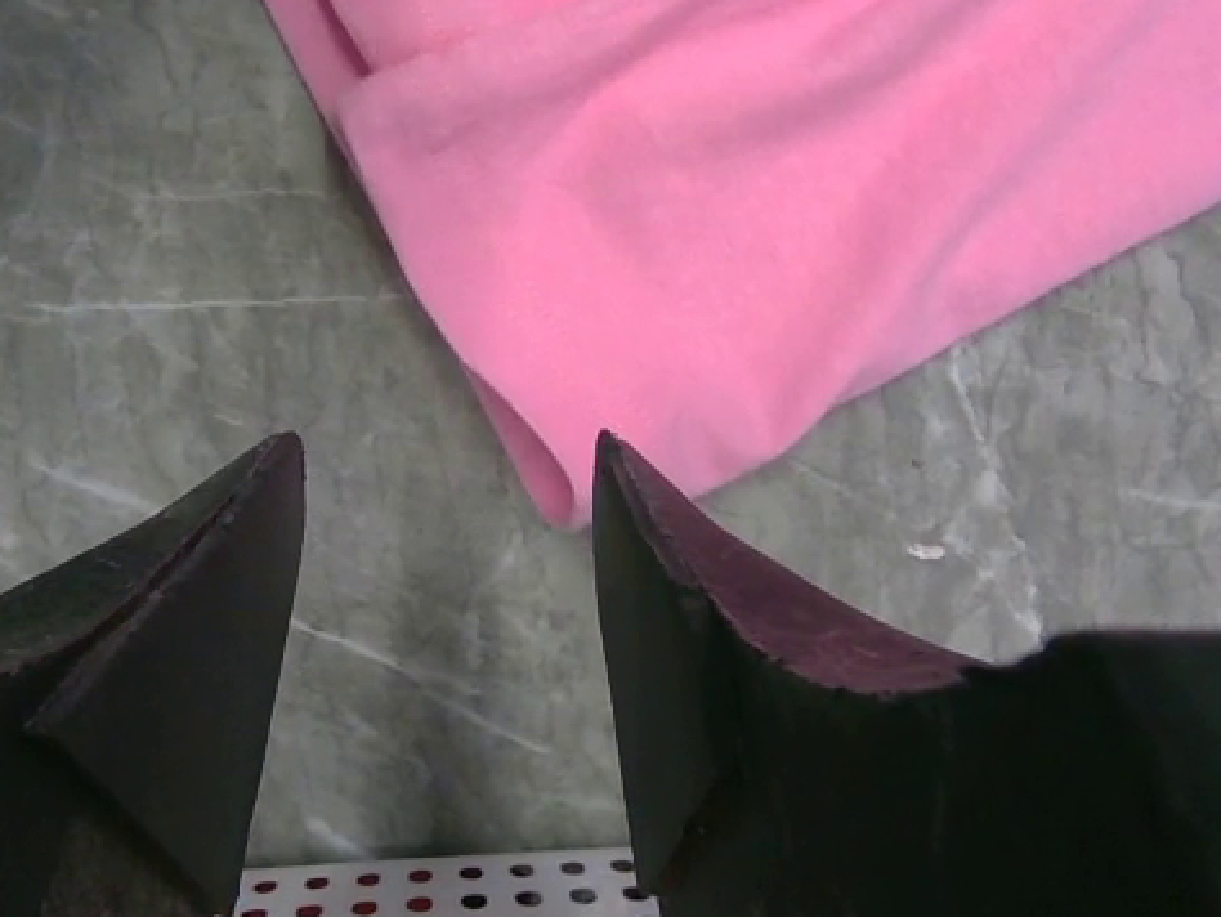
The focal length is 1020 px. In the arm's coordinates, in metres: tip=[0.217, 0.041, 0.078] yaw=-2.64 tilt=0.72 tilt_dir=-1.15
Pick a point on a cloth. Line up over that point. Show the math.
Cloth: at (743, 57)
Where the gripper would land: (434, 371)
Error right in the image ≈ 0.066 m
Error up in the image ≈ 0.066 m
Image right, in the arm's axes = (cos(yaw), sin(yaw)) = (cos(-2.64), sin(-2.64)) = (-0.877, -0.481)
Image up, in the arm's axes = (-sin(yaw), cos(yaw)) = (0.481, -0.877)
Move = error right · image right + error up · image up = 0.066 · (-0.877, -0.481) + 0.066 · (0.481, -0.877) = (-0.026, -0.090) m
Goal = tip + move = (0.217, 0.041) + (-0.026, -0.090) = (0.191, -0.049) m
Distance to move = √((-0.026)² + (-0.090)²) = 0.094 m
Lined up to begin with (within 0.02 m)? 0.094 ≥ 0.02, so no
